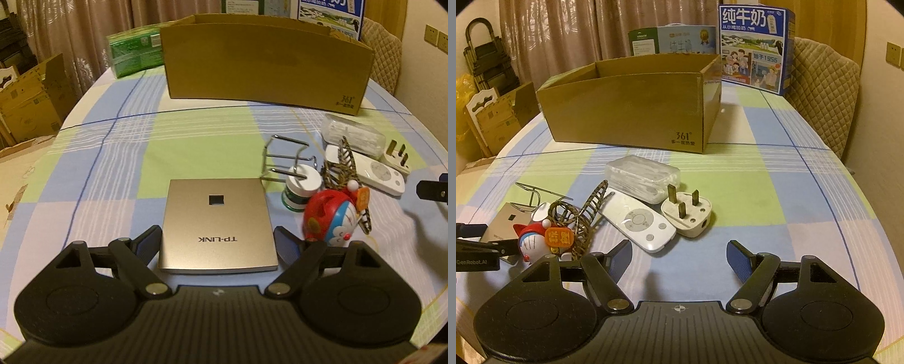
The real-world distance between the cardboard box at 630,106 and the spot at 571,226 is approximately 19.4 cm.
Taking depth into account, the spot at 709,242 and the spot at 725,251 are 1.9 cm apart.
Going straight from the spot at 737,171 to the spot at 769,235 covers 11.2 cm.
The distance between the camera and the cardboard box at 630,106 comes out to 29.4 cm.
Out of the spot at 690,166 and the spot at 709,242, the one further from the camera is the spot at 690,166.
